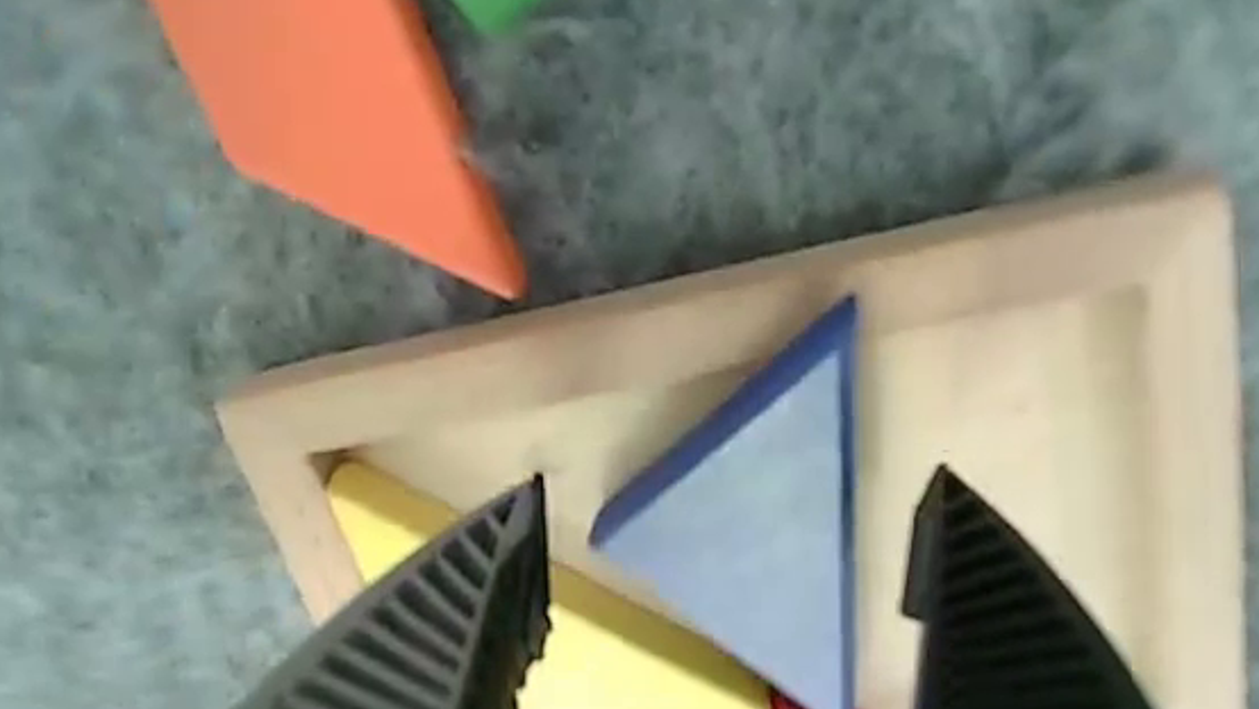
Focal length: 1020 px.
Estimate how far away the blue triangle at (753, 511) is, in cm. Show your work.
Real size: about 3.3 cm
Endpoints: (601, 509), (853, 513)
Apparent size = sqrt((853 - 601)^2 + (513 - 509)^2) = 252 px
Distance = focal length * real size / apparent size = 1020 * 3.3 / 252 = 13.4 cm
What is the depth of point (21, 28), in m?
0.121
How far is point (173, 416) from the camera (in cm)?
14.3
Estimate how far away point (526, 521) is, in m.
0.114
